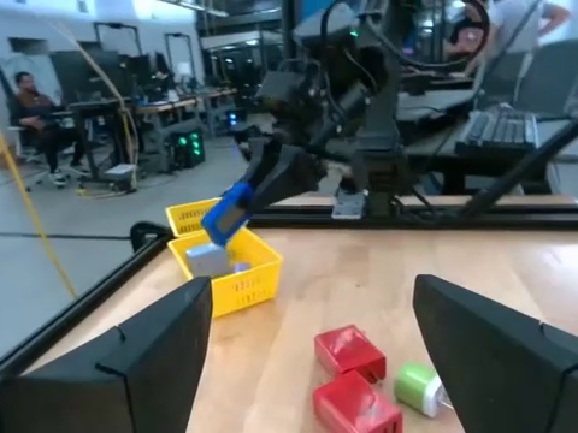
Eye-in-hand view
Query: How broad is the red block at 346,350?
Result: 6.3 cm
